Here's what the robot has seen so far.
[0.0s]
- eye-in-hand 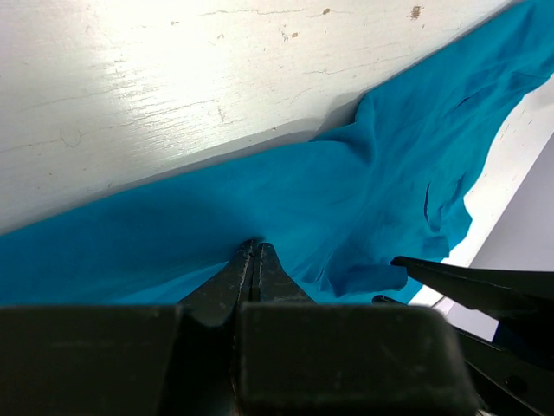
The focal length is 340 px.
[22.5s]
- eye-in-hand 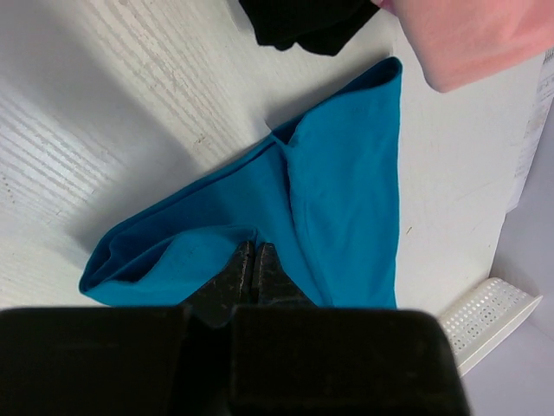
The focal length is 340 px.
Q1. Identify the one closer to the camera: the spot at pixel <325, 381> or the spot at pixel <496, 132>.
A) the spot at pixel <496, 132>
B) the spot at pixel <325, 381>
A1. B

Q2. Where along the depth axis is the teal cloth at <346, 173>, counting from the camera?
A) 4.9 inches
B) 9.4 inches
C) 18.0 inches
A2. B

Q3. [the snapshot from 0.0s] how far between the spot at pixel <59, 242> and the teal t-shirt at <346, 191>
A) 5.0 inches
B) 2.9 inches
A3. A

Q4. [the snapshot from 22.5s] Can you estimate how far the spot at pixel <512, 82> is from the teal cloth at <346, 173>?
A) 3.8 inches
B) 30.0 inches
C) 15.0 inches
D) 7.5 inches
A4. D

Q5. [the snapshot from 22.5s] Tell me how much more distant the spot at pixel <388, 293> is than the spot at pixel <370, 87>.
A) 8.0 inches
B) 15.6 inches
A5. A

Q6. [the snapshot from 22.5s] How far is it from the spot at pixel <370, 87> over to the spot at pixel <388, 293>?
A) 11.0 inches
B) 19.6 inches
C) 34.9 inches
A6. A

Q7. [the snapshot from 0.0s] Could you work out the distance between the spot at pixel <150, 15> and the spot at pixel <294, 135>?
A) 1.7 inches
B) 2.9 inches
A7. B

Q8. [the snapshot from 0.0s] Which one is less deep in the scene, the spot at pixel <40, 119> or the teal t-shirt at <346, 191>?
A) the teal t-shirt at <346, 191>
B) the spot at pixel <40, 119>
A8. B

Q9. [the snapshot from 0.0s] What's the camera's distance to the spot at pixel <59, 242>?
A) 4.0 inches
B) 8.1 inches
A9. A

